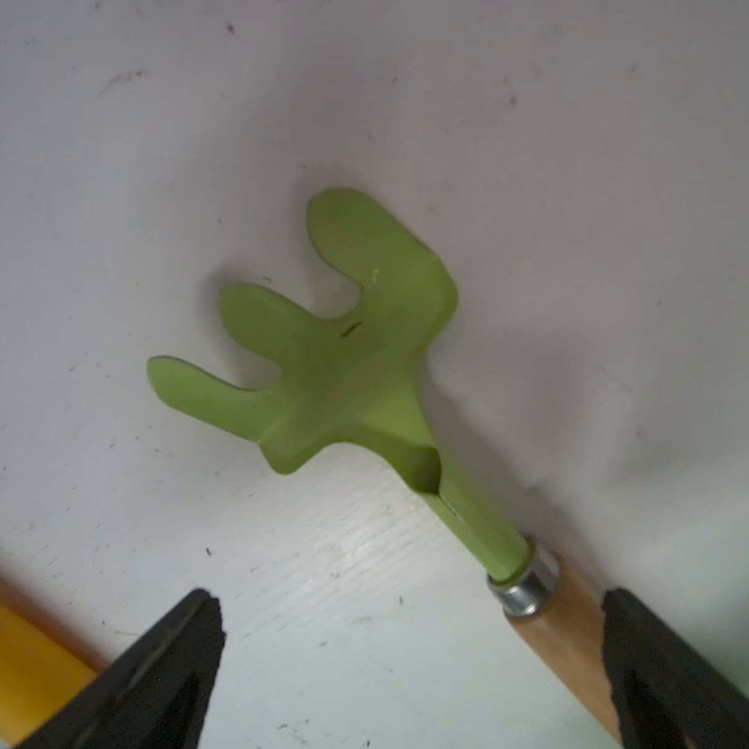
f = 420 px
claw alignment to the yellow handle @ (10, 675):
Left: 128 millimeters, down: 55 millimeters
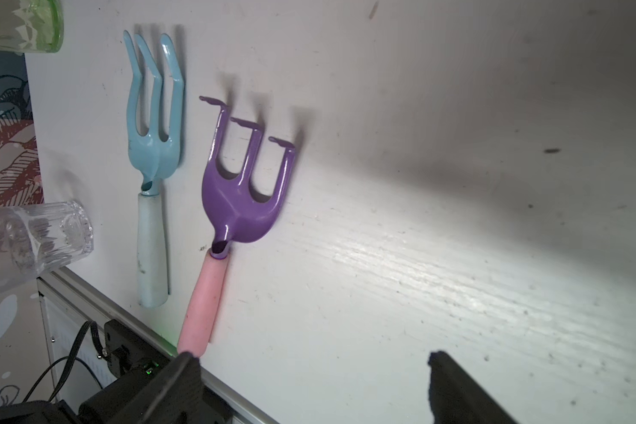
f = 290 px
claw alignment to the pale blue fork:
Left: 131 millimeters, up: 13 millimeters
